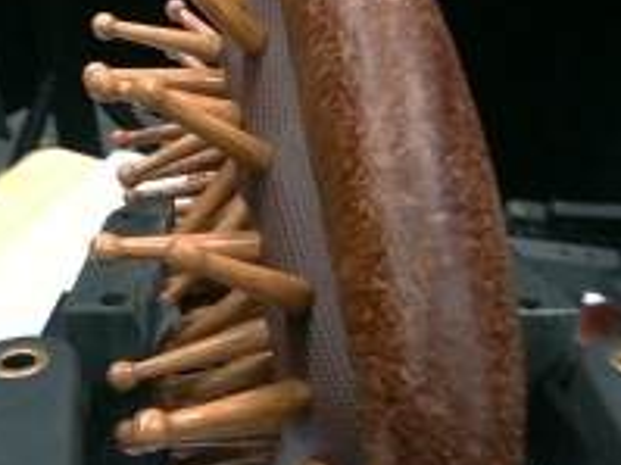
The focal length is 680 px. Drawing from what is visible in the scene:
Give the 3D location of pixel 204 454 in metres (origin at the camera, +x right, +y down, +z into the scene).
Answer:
(-0.016, 0.032, 0.096)

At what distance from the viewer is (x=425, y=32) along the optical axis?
72 millimetres

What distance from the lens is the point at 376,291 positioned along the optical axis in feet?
0.22

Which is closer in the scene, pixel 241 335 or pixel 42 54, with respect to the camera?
pixel 241 335

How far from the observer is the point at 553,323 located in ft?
0.29

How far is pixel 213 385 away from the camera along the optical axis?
9.1cm

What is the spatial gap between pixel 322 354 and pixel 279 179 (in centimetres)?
2.2

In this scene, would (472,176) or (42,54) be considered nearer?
(472,176)

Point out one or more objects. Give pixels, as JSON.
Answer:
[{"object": "wooden pins", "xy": [207, 273]}]

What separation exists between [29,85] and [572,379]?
1.56 meters

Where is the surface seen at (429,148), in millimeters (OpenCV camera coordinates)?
(11, -8, 67)

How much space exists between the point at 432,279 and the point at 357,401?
0.054 feet

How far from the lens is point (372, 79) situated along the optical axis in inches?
2.75

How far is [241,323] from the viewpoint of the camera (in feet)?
0.31

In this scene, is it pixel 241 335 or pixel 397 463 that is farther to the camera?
pixel 241 335

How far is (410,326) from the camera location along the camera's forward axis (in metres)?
0.06

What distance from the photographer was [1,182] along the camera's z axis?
0.63 meters

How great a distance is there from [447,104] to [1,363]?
0.186 feet
